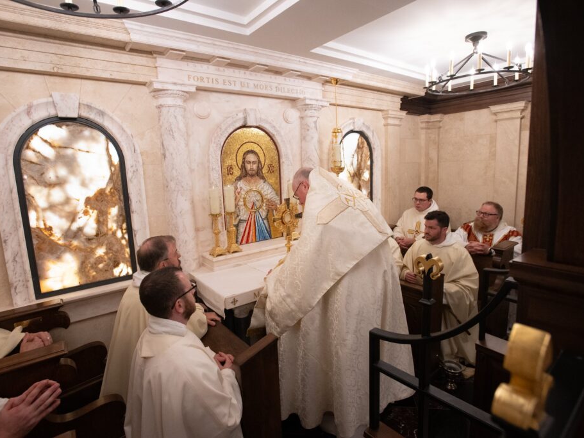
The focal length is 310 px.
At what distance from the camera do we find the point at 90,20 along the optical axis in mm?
3082

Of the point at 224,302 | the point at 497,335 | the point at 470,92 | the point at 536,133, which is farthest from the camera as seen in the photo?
the point at 470,92

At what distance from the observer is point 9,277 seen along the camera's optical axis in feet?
10.3

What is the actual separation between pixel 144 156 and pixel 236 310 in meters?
2.24

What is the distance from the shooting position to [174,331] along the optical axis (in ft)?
5.99

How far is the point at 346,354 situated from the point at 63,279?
10.6 ft

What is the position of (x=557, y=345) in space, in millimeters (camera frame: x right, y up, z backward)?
(702, -335, -842)

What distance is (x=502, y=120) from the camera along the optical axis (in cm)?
691

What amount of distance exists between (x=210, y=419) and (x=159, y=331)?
563 millimetres

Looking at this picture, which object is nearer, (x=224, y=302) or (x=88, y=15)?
(x=88, y=15)

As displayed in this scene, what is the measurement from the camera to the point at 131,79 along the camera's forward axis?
142 inches

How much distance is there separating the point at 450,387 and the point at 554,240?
3.14m

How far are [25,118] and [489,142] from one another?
27.3 feet

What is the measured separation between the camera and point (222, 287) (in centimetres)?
336

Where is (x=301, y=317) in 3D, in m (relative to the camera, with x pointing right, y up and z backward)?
(0.07, -0.79, -2.50)

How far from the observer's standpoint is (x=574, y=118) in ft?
2.53

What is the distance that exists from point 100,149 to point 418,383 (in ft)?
12.8

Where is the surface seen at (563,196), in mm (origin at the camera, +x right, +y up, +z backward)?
(699, 58, -820)

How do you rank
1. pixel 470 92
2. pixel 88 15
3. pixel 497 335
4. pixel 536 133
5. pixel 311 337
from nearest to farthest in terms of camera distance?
1. pixel 536 133
2. pixel 88 15
3. pixel 311 337
4. pixel 497 335
5. pixel 470 92

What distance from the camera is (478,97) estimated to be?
721cm

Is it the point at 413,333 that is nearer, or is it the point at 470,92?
the point at 413,333

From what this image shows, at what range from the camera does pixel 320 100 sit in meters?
5.22
